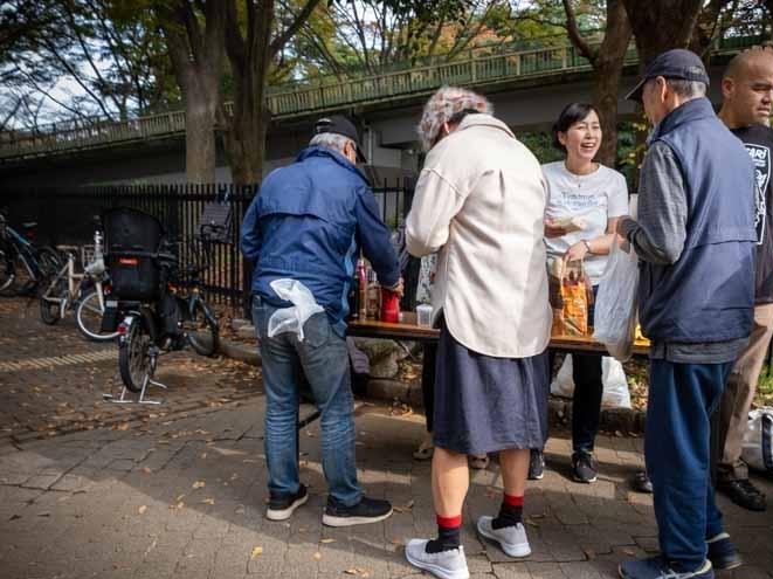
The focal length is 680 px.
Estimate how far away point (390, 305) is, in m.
3.771
